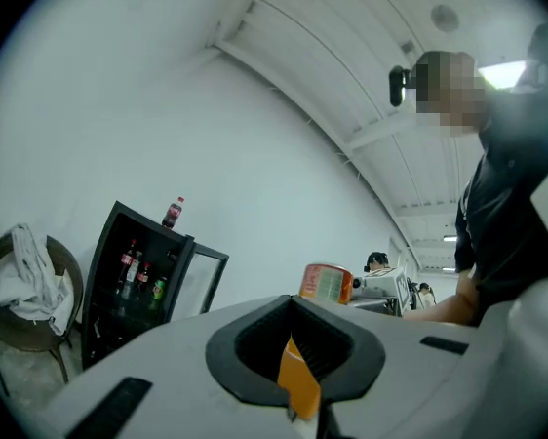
**Question:** How far into the scene is pixel [239, 241], counting from the camera? Answer in meters.
**Answer:** 1.04 m

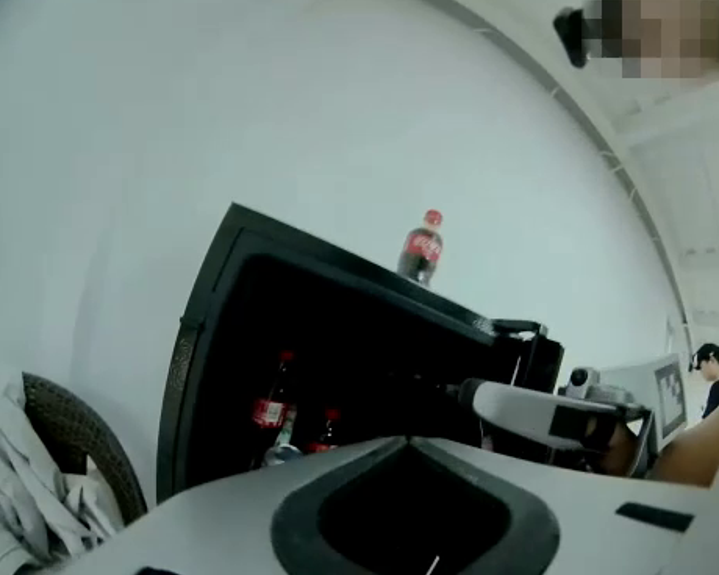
**Question:** How far into the scene is pixel [446, 164], counting from the camera? Answer in meters.
**Answer:** 0.72 m

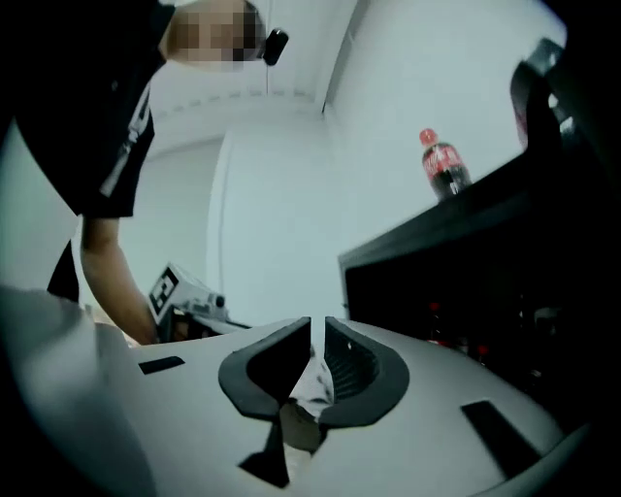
**Question:** How far into the scene is pixel [338, 117], counting from the camera? Answer in meters.
**Answer:** 1.08 m

